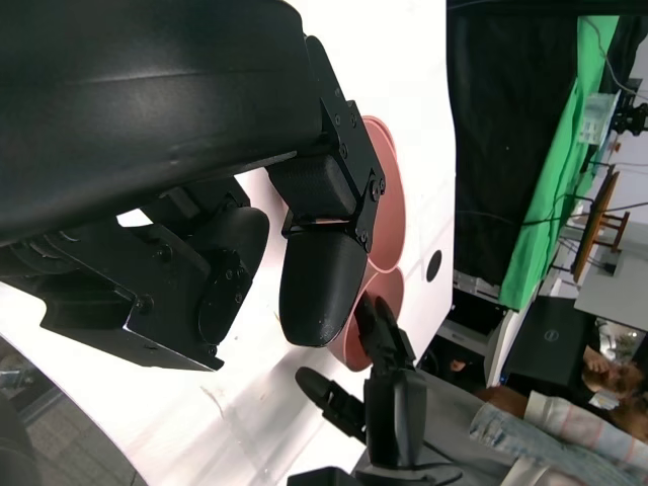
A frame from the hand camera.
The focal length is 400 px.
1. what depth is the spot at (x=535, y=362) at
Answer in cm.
Roughly 137.9 cm
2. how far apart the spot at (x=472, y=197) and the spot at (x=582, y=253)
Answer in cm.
Roughly 38.2 cm
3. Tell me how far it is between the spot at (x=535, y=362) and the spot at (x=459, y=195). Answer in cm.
Roughly 74.5 cm
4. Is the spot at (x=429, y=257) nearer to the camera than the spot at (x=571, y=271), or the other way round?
The spot at (x=429, y=257)
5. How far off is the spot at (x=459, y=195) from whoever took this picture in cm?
Roughly 102.7 cm
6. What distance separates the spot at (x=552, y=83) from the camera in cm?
Roughly 76.1 cm
